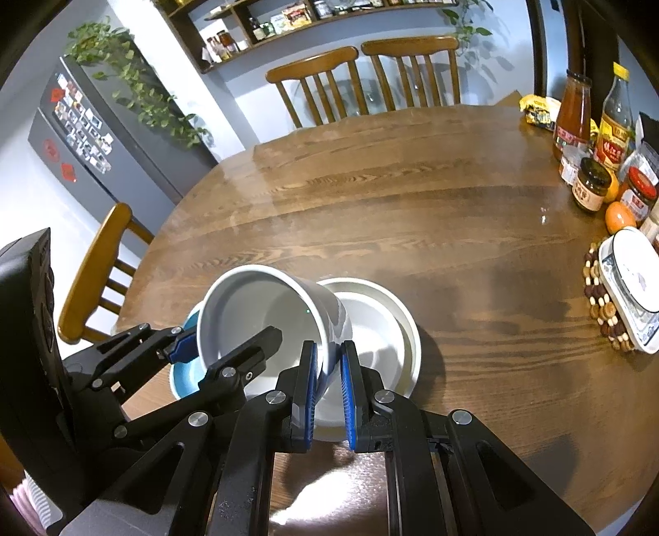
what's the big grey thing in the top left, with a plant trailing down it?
a fridge
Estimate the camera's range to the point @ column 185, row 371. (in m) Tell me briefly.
Estimated at 0.282 m.
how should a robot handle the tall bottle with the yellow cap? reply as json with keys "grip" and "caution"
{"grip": "close around the middle of the body and keep it upright", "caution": "avoid knocking over the jars and bottles next to it"}
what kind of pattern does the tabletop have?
brown wood grain
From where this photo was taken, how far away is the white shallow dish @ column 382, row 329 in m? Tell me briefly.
Depth: 0.195 m.
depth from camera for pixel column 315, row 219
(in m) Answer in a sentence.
I'd say 0.358 m.
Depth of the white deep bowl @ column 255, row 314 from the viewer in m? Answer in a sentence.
The camera is 0.145 m from the white deep bowl @ column 255, row 314.
